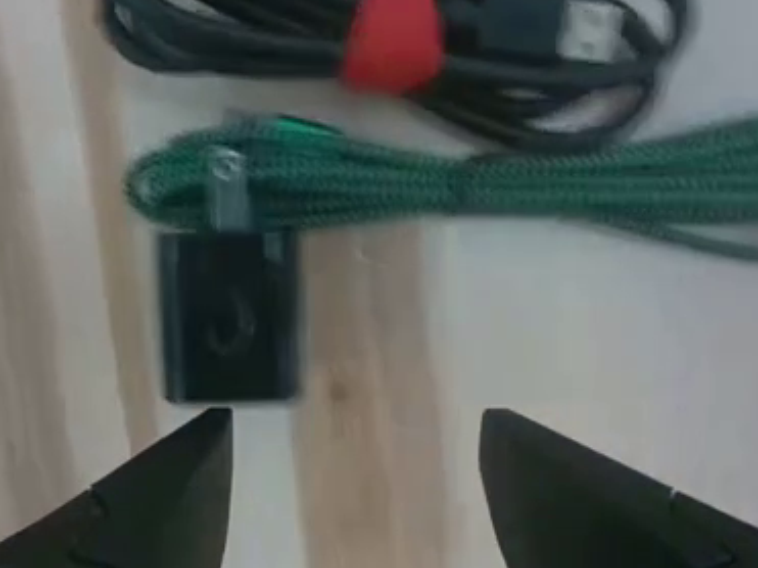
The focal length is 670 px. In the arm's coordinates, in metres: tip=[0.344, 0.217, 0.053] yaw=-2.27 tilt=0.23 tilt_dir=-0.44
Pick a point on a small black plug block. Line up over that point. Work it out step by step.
Small black plug block: at (229, 315)
Where the gripper would land: (352, 355)
Offset right in the image: about -0.026 m
Offset up in the image: about 0.014 m
Image right, in the arm's axes = (cos(yaw), sin(yaw)) = (cos(-2.27), sin(-2.27)) = (-0.644, -0.765)
Image up, in the arm's axes = (-sin(yaw), cos(yaw)) = (0.765, -0.644)
Move = offset right * image right + offset up * image up = -0.026 * (-0.644, -0.765) + 0.014 * (0.765, -0.644) = (0.027, 0.011) m
New position = tip + move = (0.344, 0.217) + (0.027, 0.011) = (0.371, 0.228) m
Length of the move = sqrt(0.027^2 + 0.011^2) = 0.029 m
Already lined up (within 0.02 m)? 0.029 >= 0.02, so no
